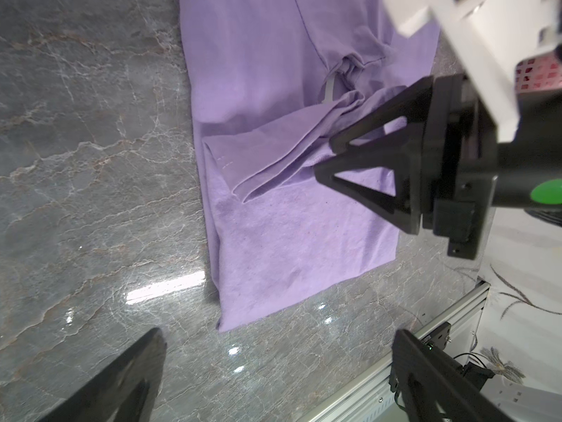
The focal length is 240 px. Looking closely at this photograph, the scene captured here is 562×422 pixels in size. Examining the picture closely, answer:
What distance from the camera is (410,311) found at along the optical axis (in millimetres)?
454

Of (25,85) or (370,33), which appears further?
(370,33)

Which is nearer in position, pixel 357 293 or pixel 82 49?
pixel 82 49

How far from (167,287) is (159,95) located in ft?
0.448

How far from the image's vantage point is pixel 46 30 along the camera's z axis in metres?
0.121

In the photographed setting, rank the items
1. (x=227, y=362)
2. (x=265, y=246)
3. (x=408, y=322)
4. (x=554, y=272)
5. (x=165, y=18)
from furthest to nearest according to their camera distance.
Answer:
(x=554, y=272), (x=408, y=322), (x=227, y=362), (x=265, y=246), (x=165, y=18)

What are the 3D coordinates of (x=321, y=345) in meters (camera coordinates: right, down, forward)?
(0.057, 0.175, 0.332)

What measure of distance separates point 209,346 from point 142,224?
135 millimetres

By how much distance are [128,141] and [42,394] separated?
0.181m

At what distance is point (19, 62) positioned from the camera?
119 millimetres

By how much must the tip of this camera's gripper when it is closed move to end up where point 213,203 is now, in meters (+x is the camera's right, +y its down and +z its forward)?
(-0.050, -0.055, 0.086)

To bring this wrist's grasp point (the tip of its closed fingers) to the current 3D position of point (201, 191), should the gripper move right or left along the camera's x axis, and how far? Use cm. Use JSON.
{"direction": "left", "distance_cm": 6.1}

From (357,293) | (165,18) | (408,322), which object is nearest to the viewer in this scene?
(165,18)

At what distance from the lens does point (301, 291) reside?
257mm

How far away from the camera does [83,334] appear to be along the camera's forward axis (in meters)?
0.169

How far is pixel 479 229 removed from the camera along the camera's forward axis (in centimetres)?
11.8

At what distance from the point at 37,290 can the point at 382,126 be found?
25.5 cm

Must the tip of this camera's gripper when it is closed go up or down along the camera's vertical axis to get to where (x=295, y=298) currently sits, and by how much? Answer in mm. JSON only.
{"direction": "down", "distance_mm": 38}

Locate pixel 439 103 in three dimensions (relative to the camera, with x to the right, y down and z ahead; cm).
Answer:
(8.2, -5.2, 12.5)

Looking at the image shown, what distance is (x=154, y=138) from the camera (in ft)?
0.522

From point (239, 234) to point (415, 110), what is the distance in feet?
0.499

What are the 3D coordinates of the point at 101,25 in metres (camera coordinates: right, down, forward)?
(-0.103, -0.100, 0.131)

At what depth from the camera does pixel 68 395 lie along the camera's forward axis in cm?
17.5

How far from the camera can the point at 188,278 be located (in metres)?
0.199

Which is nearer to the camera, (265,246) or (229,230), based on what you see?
(229,230)

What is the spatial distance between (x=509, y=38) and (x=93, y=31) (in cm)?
20.3

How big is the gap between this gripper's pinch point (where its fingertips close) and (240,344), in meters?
0.182
